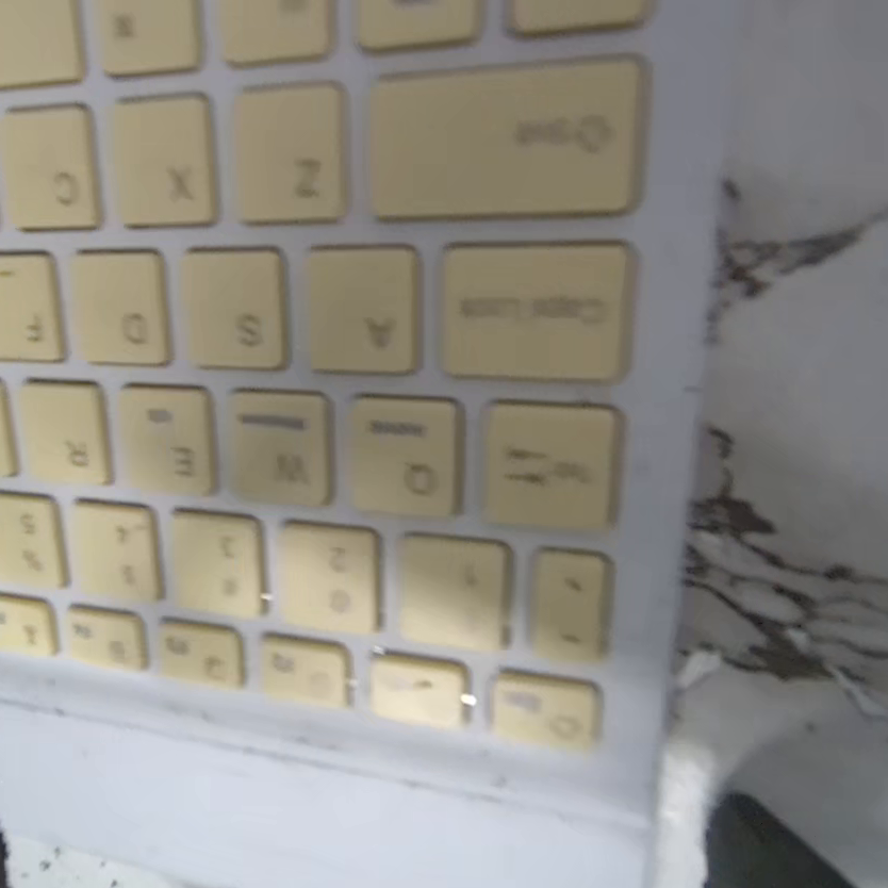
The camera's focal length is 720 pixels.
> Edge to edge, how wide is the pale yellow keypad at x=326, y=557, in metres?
0.015 metres
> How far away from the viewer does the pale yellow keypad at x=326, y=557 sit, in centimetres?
10.2 centimetres
